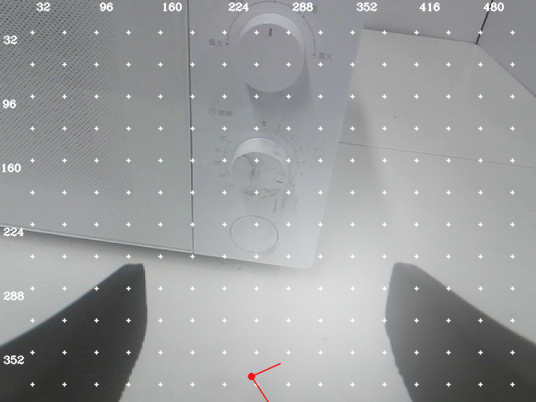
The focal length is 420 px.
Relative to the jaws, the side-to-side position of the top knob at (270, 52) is 0.4 cm to the right.
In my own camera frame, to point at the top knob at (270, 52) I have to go up.
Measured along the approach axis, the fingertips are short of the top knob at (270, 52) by 12.6 cm.
